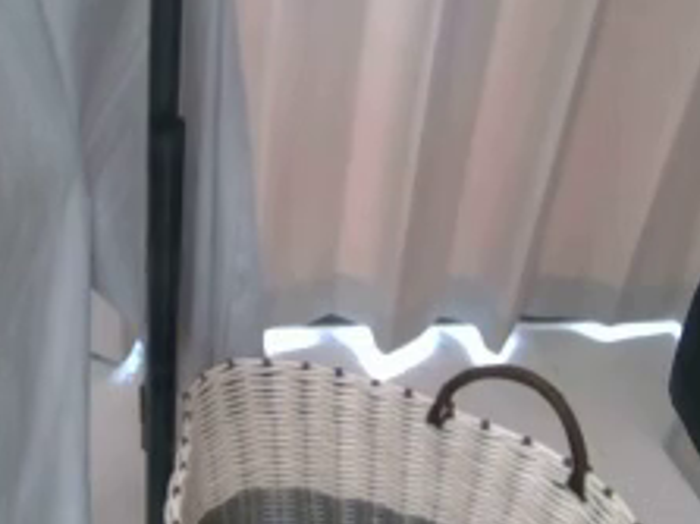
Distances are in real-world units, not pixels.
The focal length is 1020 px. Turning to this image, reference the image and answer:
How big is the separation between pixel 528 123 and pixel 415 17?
0.255m

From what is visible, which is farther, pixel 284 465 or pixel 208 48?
pixel 284 465

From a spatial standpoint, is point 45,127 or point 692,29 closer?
point 45,127

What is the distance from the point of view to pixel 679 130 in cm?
168.3

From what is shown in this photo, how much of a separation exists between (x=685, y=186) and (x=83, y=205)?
1321 millimetres

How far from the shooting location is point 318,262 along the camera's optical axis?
169.2 cm

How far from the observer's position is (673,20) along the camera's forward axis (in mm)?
1566

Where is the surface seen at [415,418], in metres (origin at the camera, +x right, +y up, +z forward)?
(0.056, -0.142, 0.931)

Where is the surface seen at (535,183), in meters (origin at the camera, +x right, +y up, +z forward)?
(0.274, 0.116, 1.619)

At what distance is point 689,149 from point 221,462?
3.471ft

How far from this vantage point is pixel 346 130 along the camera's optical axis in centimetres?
155.1

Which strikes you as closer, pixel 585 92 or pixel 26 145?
pixel 26 145

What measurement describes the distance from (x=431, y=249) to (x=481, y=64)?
0.320 meters

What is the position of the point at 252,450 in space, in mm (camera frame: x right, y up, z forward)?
(-97, -184, 990)

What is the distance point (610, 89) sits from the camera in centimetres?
161.3

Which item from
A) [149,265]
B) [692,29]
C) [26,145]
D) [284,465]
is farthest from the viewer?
[692,29]

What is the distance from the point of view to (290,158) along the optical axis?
1533mm

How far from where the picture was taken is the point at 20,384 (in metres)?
0.666

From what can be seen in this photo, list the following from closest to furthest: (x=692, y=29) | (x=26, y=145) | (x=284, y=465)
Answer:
(x=26, y=145) < (x=284, y=465) < (x=692, y=29)

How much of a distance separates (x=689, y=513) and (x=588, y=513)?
74.9cm

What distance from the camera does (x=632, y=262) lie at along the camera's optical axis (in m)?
1.836

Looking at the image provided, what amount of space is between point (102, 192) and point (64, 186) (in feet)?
0.271

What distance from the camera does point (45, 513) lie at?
0.731m
